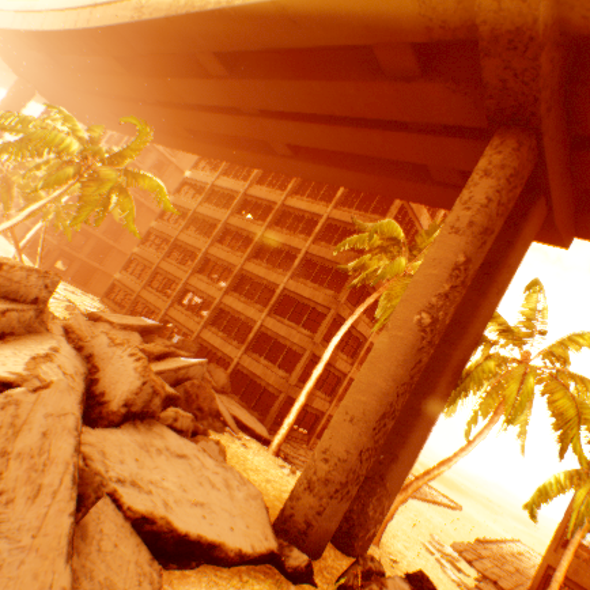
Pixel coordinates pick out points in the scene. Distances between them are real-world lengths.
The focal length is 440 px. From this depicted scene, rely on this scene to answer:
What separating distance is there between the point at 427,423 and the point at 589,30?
38.2ft

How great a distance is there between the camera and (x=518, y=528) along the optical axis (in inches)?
2800

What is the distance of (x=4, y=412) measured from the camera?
5.38m

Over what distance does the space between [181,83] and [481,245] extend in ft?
74.1

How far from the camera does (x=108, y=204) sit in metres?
25.8

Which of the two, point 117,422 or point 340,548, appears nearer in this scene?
point 117,422

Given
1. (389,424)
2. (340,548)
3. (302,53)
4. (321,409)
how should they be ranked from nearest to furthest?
(389,424)
(340,548)
(302,53)
(321,409)

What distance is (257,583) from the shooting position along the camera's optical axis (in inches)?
332

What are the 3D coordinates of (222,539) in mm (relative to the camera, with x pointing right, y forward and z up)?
(-1369, 8504, -4773)

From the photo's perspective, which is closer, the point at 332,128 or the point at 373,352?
the point at 373,352

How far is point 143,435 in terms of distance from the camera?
9.96 metres

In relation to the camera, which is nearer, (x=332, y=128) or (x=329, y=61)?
(x=329, y=61)

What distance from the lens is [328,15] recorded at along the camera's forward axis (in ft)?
50.4

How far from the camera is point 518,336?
1455 centimetres

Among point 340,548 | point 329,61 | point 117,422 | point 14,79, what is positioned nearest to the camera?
point 117,422

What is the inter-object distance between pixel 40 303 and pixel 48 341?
3.51ft

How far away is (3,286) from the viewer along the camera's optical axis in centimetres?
1010

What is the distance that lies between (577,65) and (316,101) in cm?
1135

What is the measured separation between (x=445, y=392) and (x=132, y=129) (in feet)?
133

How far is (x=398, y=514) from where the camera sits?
2464 centimetres

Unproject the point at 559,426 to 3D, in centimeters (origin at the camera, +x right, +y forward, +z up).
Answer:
(926, 1405, -458)

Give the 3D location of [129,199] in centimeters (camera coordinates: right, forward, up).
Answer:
(-902, 2579, 529)

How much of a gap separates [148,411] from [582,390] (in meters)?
13.9
